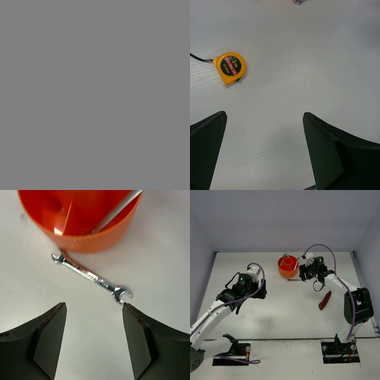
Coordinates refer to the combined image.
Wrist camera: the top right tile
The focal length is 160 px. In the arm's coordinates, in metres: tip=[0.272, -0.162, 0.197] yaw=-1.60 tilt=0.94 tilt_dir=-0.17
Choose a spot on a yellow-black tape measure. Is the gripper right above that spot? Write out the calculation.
Yellow-black tape measure: at (230, 67)
Spot straight below the gripper: (252, 109)
Gap right in the image ≈ -0.044 m
Gap up in the image ≈ 0.082 m
Image right, in the arm's axes = (cos(yaw), sin(yaw)) = (cos(-1.60), sin(-1.60)) = (-0.029, -1.000)
Image up, in the arm's axes = (-sin(yaw), cos(yaw)) = (1.000, -0.029)
Move = gap right × image right + gap up × image up = -0.044 × (-0.029, -1.000) + 0.082 × (1.000, -0.029) = (0.083, 0.042) m
Target = tip + move = (0.272, -0.162) + (0.083, 0.042) = (0.355, -0.120) m
Distance to move = √(0.083² + 0.042²) = 0.093 m
Lined up (within 0.02 m)? 0.093 ≥ 0.02, so no
